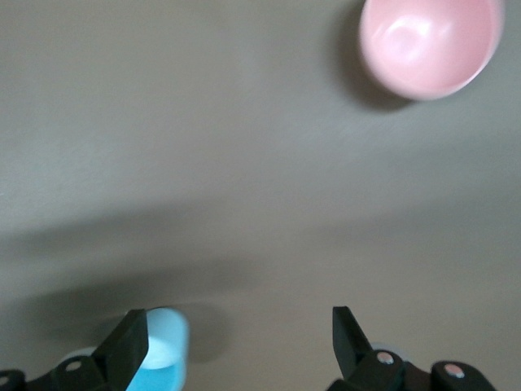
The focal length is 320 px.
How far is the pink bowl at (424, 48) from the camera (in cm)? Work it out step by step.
True size ≈ 13.4 cm
Opposite edges: (361, 50), (494, 50)
Size in pixels = 494 − 361 = 133 px
Distance from the camera = focal length × true size ÷ size in pixels = 320 × 13.4 ÷ 133 = 32.2 cm
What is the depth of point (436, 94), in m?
0.311
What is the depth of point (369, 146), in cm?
36.3
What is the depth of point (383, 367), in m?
0.099
